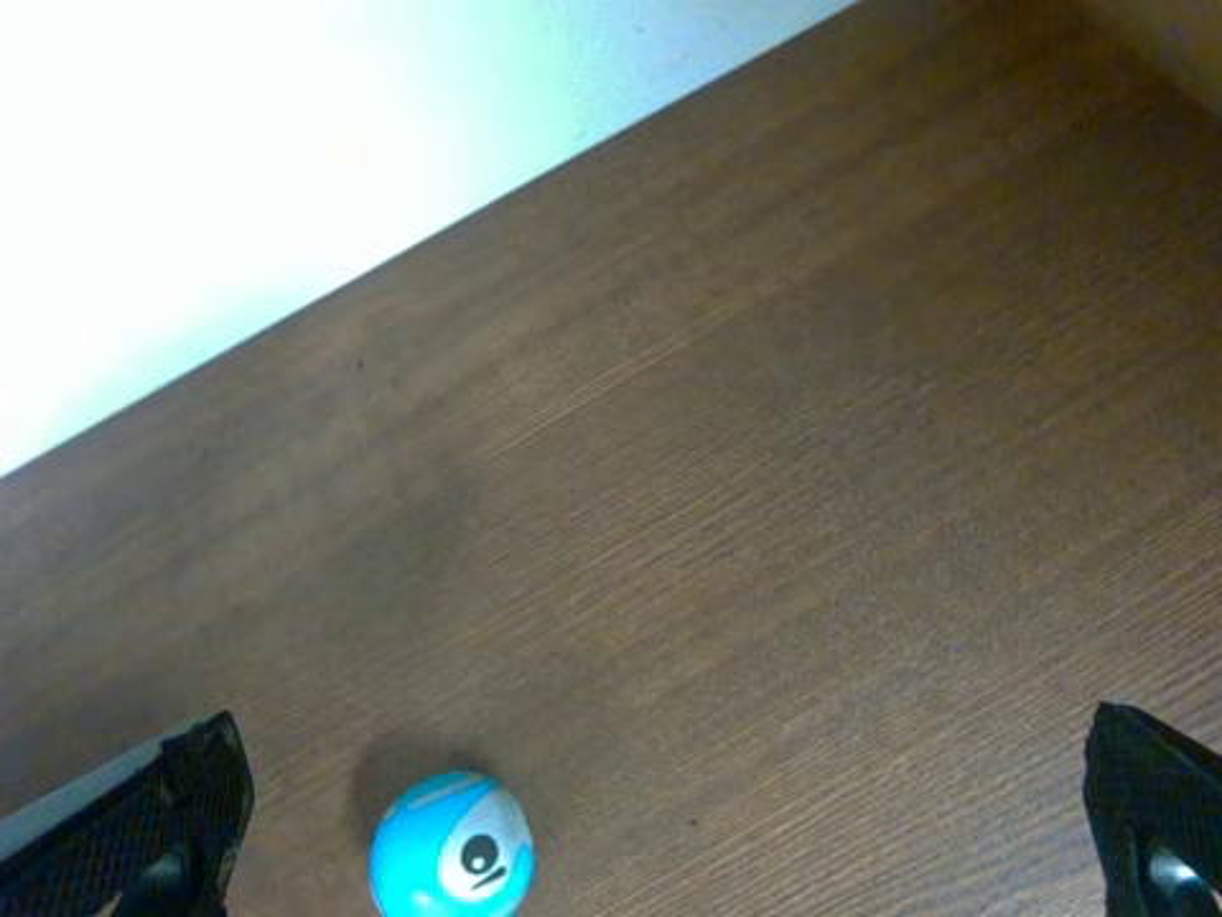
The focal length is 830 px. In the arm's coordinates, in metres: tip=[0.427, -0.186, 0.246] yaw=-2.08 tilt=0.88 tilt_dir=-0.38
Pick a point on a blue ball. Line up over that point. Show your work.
Blue ball: at (451, 857)
Going straight down, the gripper lands at: (750, 817)
Gap right in the image ≈ -0.100 m
Gap up in the image ≈ -0.014 m
Image right, in the arm's axes = (cos(yaw), sin(yaw)) = (cos(-2.08), sin(-2.08)) = (-0.487, -0.873)
Image up, in the arm's axes = (-sin(yaw), cos(yaw)) = (0.873, -0.487)
Move = gap right × image right + gap up × image up = -0.100 × (-0.487, -0.873) + (-0.014) × (0.873, -0.487) = (0.036, 0.094) m
Goal = tip + move = (0.427, -0.186) + (0.036, 0.094) = (0.463, -0.092) m
Distance to move = √(0.036² + 0.094²) = 0.101 m
Lined up before moving (within 0.02 m)? 0.101 ≥ 0.02, so no
